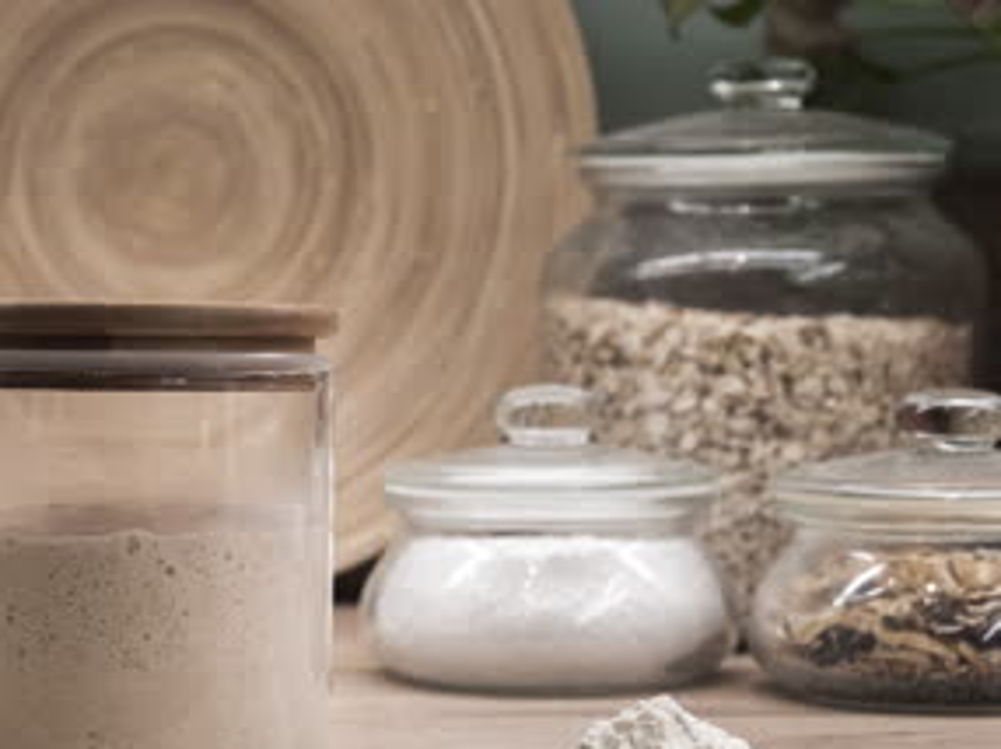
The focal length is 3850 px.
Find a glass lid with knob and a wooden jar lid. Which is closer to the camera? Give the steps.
Glass lid with knob: at (764, 141), depth ~ 125.9 cm
Wooden jar lid: at (113, 320), depth ~ 95.8 cm
Depths: 95.8 < 125.9
Closer: wooden jar lid
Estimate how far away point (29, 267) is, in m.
1.394
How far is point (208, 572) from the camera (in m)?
0.967
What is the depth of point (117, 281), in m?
1.397
